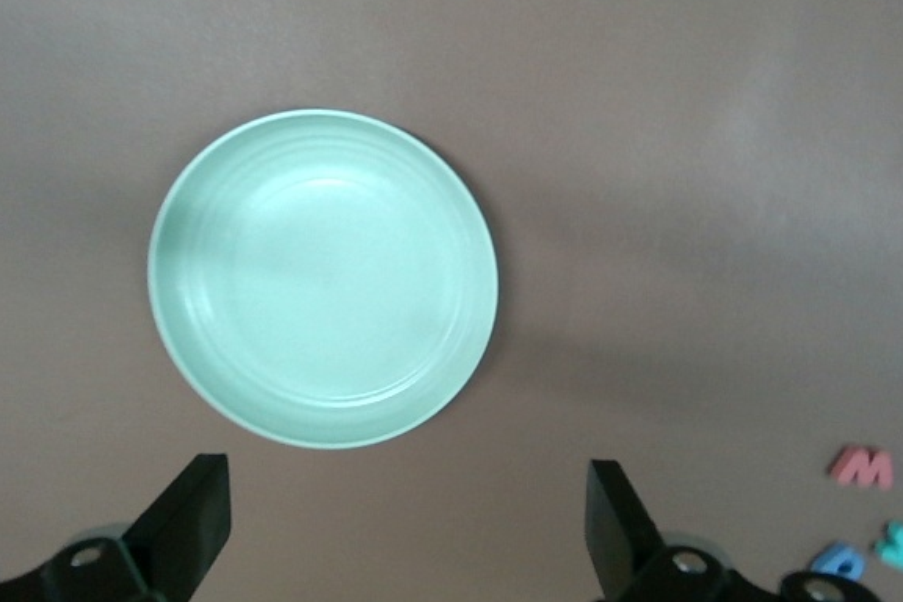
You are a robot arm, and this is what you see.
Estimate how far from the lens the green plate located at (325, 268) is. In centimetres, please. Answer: Maybe 36.9 centimetres.
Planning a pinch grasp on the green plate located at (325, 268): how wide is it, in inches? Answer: Around 7.8 inches, I'd say.
